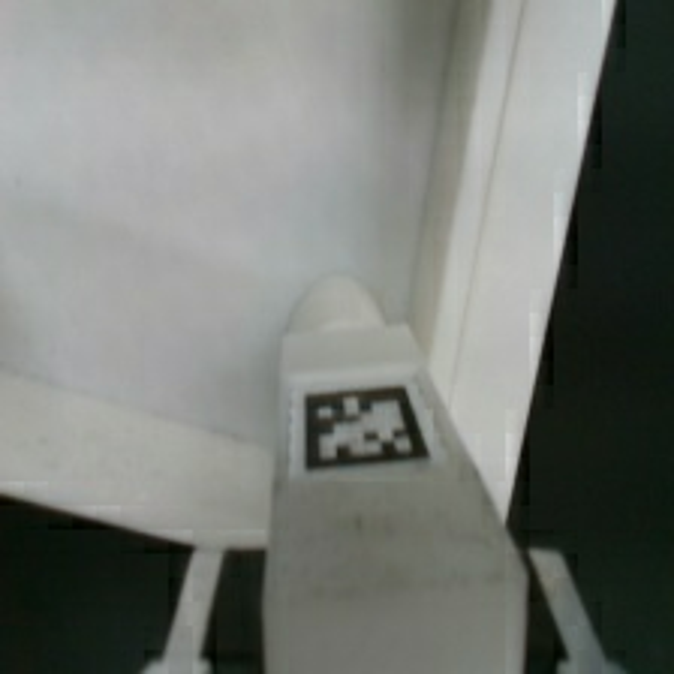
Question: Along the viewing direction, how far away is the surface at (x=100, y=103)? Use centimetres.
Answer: 12.9 cm

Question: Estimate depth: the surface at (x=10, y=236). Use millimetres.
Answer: 134 mm

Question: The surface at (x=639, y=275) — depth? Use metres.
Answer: 0.151 m

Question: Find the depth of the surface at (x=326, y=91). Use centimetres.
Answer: 13.3 cm

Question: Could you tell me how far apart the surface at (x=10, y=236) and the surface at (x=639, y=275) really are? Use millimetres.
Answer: 188 mm

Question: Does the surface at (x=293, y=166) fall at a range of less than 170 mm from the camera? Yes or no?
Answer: yes

